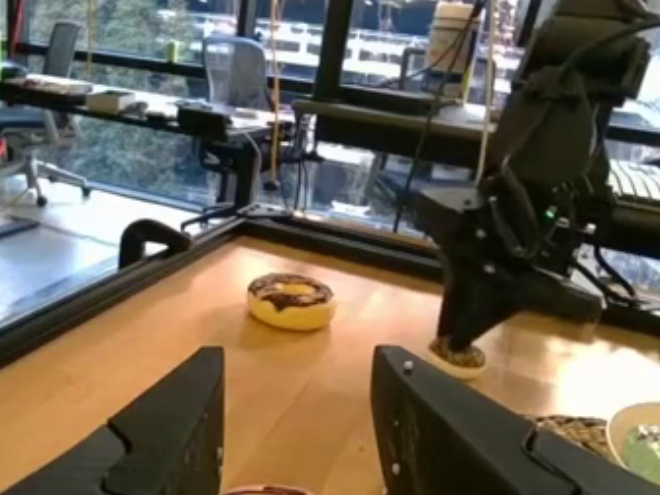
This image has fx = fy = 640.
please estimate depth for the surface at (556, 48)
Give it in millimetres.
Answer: 503 millimetres, roughly.
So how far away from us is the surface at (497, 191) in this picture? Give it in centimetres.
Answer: The surface at (497, 191) sits about 48.0 centimetres away.
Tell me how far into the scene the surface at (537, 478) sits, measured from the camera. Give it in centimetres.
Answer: That's 6.6 centimetres.
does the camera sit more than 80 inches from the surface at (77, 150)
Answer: yep
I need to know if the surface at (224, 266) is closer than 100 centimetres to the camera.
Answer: yep
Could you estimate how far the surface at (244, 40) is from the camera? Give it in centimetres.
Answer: Roughly 307.7 centimetres from the viewpoint.
